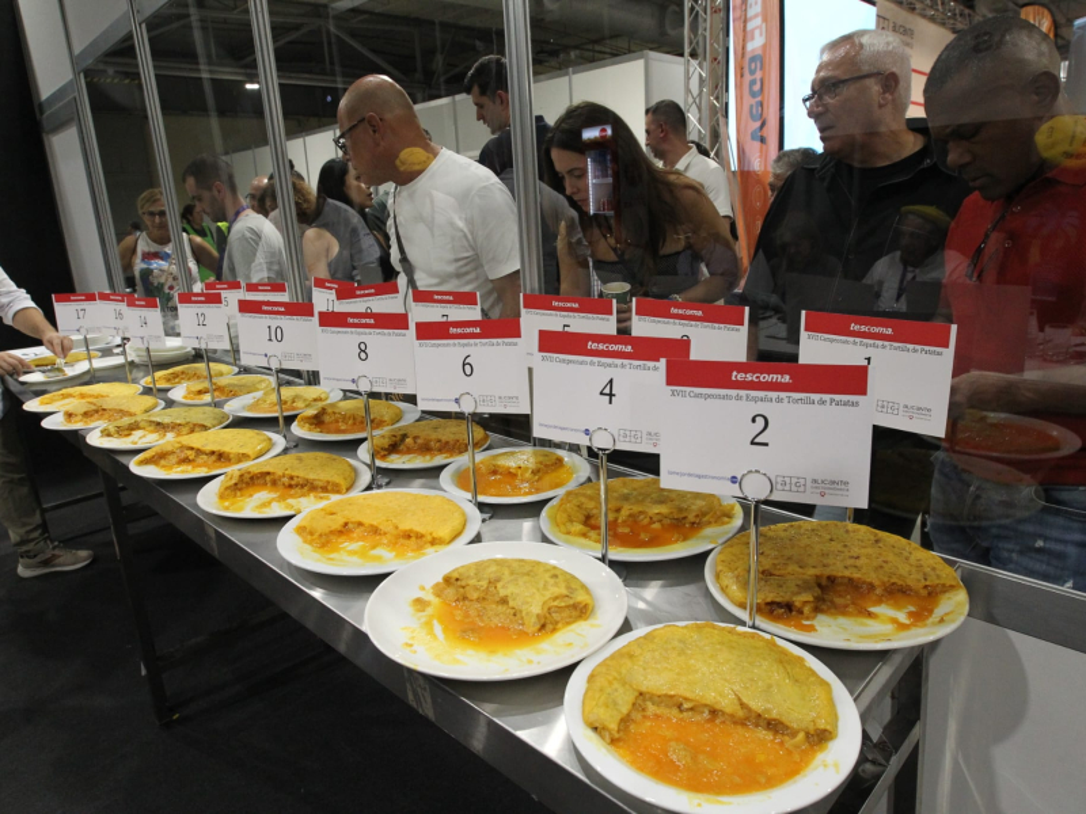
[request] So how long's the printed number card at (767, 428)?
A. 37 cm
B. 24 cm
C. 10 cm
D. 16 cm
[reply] B
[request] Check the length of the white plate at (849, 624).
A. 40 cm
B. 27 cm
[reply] B
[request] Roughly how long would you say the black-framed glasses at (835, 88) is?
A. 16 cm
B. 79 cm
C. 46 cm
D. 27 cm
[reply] A
